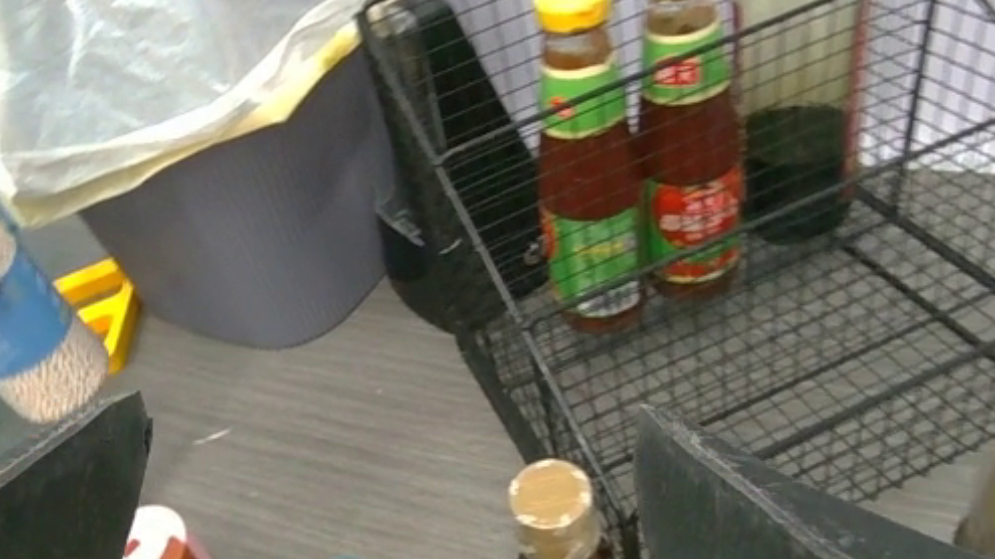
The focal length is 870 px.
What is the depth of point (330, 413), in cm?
55.1
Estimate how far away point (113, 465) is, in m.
0.136
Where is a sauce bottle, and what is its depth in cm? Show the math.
Position in the image: (589, 175)
Edges: (538, 155), (629, 151)
Apparent span = √((629 − 538)² + (155 − 151)²) = 91 px
True span ≈ 4.3 cm
Distance = focal length × true span ÷ apparent span = 870 × 4.3 ÷ 91 = 41.1 cm
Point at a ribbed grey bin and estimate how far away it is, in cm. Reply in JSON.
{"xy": [240, 240], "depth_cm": 53.5}
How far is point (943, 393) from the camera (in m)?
0.442
